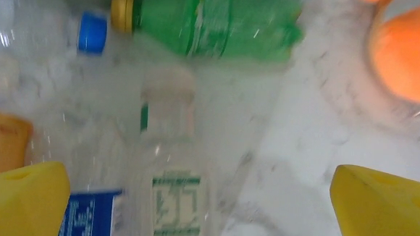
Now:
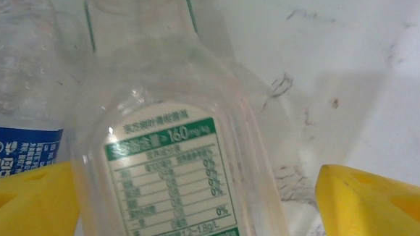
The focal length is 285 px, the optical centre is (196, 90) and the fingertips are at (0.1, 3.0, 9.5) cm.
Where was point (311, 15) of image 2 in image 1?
[261, 120]
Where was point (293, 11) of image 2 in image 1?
[252, 116]
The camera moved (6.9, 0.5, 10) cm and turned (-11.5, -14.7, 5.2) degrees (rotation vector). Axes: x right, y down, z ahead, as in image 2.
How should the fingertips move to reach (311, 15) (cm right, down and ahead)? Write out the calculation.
In image 1: (261, 120)
Lens distortion: small
Without the rotation = (261, 120) rotated by (11.5, 14.7, -5.2) degrees = (345, 52)
Shift in y = 52 - 15 = 37 px
Pixels from centre = 52 - 90 = -38 px
Depth = (focal length × move down - pixels from centre × move ahead) / shift = (285 × 0.5 - (-38) × 10) / 37 = (142.5 - (-380)) / 37 = 522.5 / 37 = 14.1 cm
Right of the camera = (x - centre x) × depth / focal length = (311 - 196) × 14.1 / 285 = 5.7 cm
Down from the camera = (y - centre y) × depth / focal length = (15 - 90) × 14.1 / 285 = -3.7 cm
From the fingertips = (right, down, depth) - fingertips = (5.7, -3.7, 14.1) - (0.1, 3.0, 9.5) = (5.6, -6.7, 4.6) cm
Would the fingertips close on that exact spot? no
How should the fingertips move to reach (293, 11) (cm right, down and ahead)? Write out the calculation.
In image 1: (252, 116)
Lens distortion: small
Without the rotation = (252, 116) rotated by (11.5, 14.7, -5.2) degrees = (334, 49)
Shift in x = 334 - 293 = 41 px
Pixels from centre = 334 - 196 = 138 px
Depth = (focal length × move right - pixels from centre × move ahead) / shift = (285 × 6.9 - 138 × 10) / 41 = (1966.5 - 1380) / 41 = 586.5 / 41 = 14.3 cm
Right of the camera = (x - centre x) × depth / focal length = (293 - 196) × 14.3 / 285 = 4.9 cm
Down from the camera = (y - centre y) × depth / focal length = (11 - 90) × 14.3 / 285 = -4.0 cm
From the fingertips = (right, down, depth) - fingertips = (4.9, -4.0, 14.3) - (0.1, 3.0, 9.5) = (4.8, -7.0, 4.8) cm
Would the fingertips close on that exact spot? no
